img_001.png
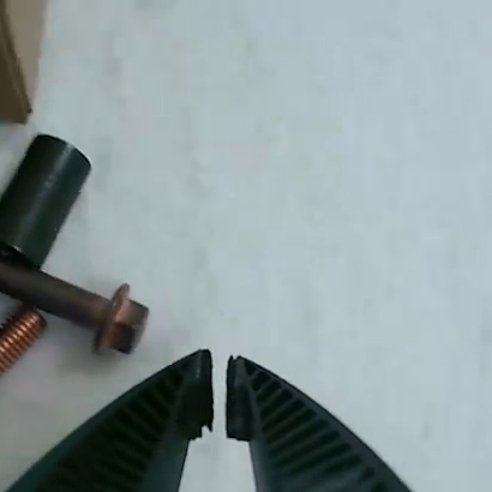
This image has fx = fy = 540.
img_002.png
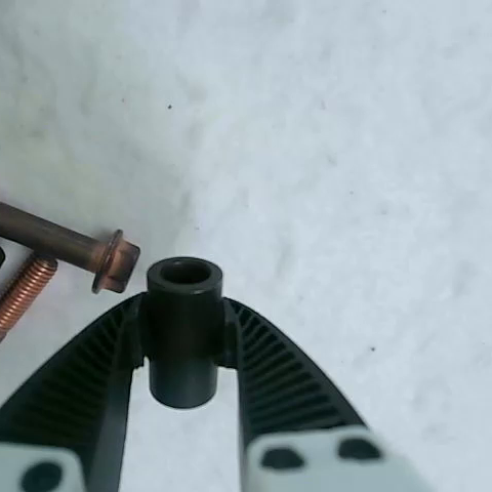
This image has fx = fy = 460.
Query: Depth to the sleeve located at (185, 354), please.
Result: 11.8 cm
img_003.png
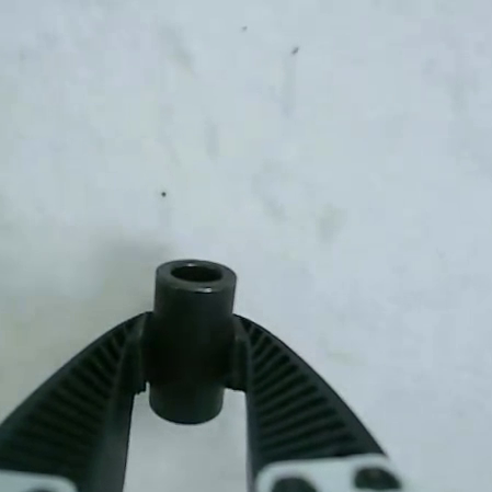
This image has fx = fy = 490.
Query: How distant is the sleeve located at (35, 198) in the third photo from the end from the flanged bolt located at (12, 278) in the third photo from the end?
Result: 2.1 cm
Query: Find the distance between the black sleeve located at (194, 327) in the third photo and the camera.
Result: 11.3 cm
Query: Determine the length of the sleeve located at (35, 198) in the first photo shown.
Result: 3.4 cm
